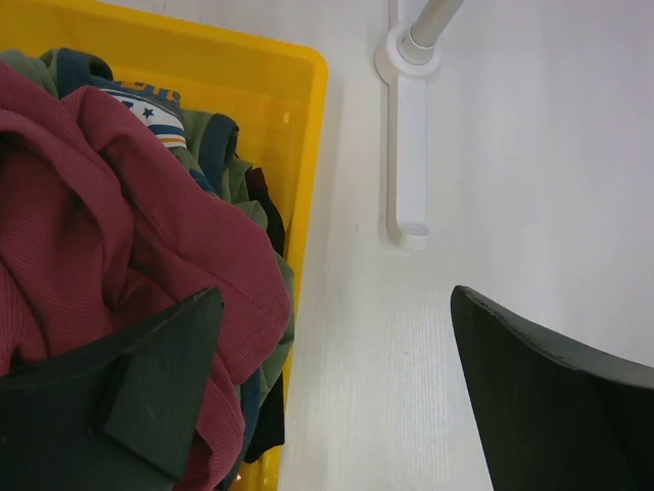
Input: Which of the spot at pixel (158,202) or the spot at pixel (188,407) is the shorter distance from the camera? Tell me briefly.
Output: Going with the spot at pixel (188,407).
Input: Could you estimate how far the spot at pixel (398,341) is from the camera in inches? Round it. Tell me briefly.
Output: Approximately 14in.
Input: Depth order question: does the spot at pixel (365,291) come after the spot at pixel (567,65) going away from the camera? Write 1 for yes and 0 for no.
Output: 0
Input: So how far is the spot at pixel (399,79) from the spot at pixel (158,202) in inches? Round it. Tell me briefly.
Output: Just about 10in.
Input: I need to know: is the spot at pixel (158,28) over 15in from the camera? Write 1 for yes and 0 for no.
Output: 0
